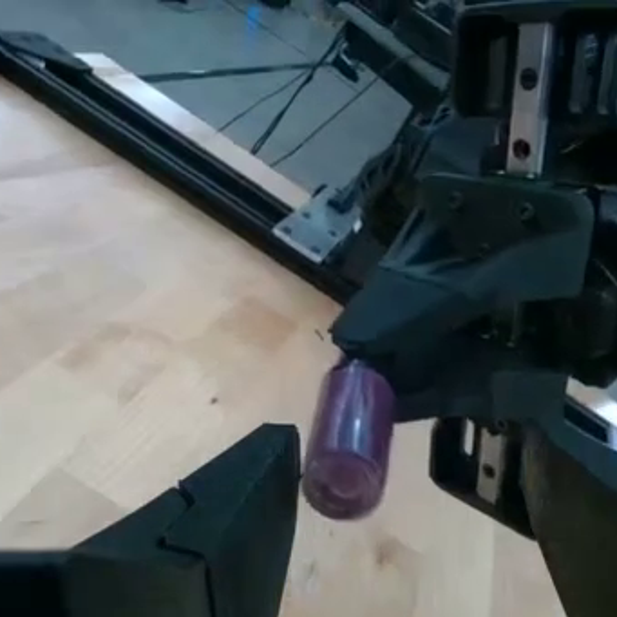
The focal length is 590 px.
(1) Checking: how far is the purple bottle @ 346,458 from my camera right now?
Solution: roughly 11.0cm
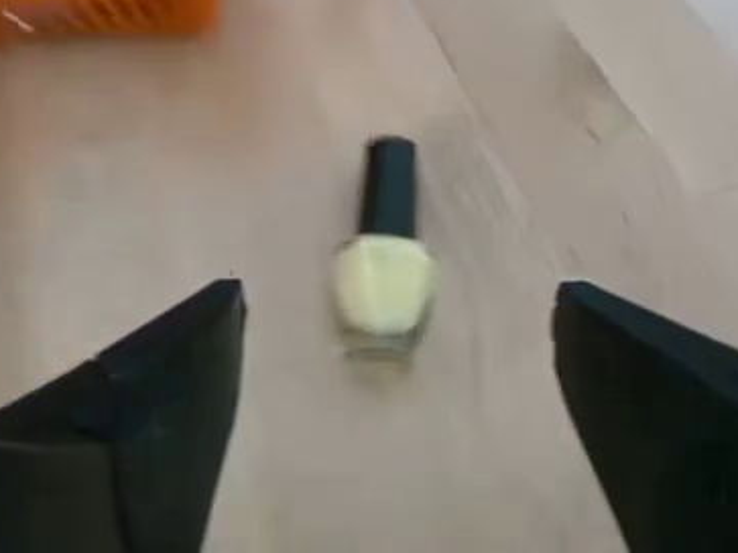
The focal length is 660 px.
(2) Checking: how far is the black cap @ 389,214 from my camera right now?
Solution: roughly 17.4cm
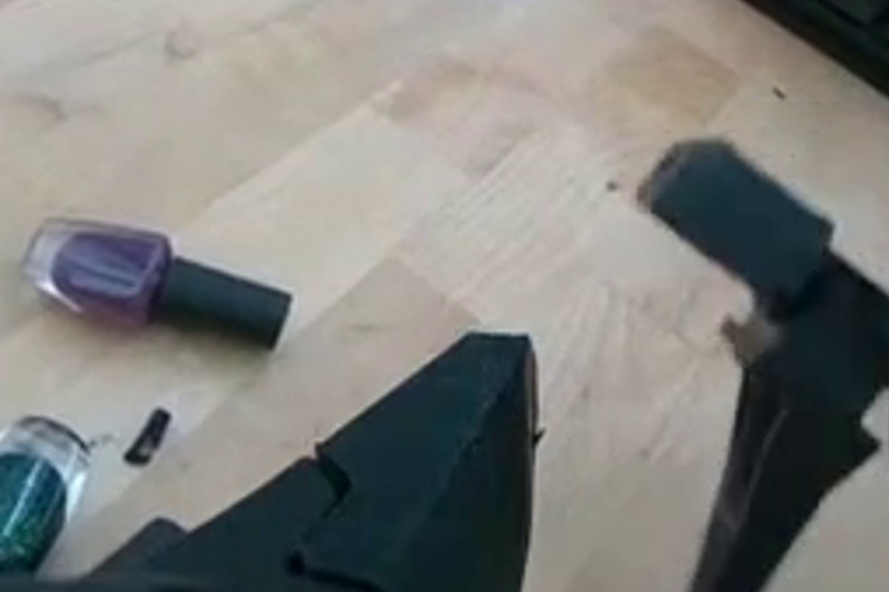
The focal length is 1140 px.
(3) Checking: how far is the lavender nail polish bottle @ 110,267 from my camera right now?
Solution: roughly 27.2cm
